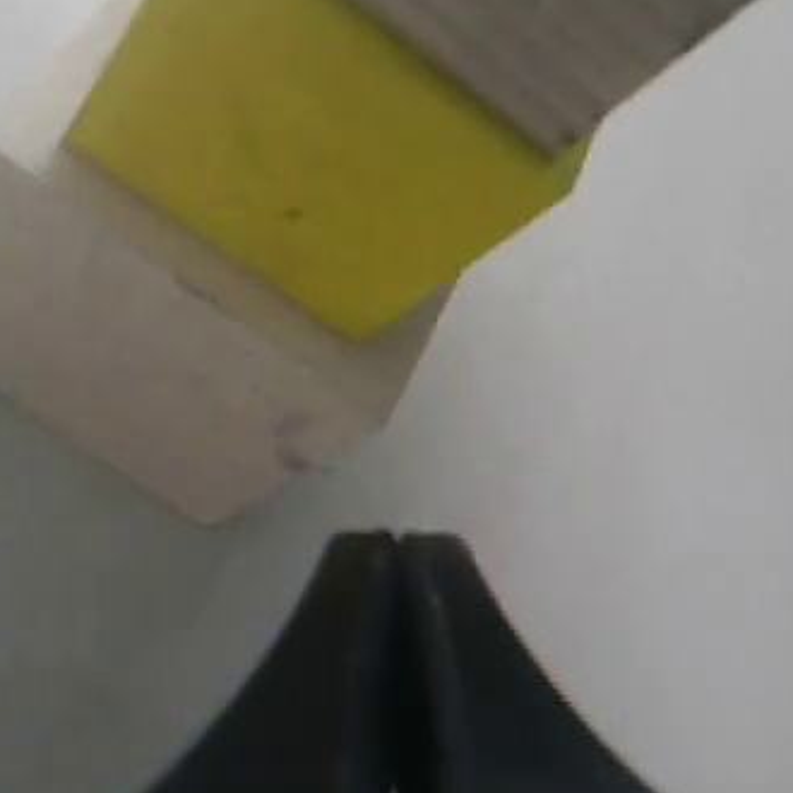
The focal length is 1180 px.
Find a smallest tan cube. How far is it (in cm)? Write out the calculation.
Pixel: (54, 282)
Opposite edges: (7, 126), (349, 443)
Apparent size = √((349 - 7)² + (443 - 126)²) = 466 px
Real size ≈ 7.7 cm
Distance from the camera = focal length × real size / apparent size = 1180 × 7.7 / 466 = 19.5 cm
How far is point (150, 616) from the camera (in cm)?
24.8
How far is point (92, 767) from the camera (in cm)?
23.1
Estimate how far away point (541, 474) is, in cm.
31.6
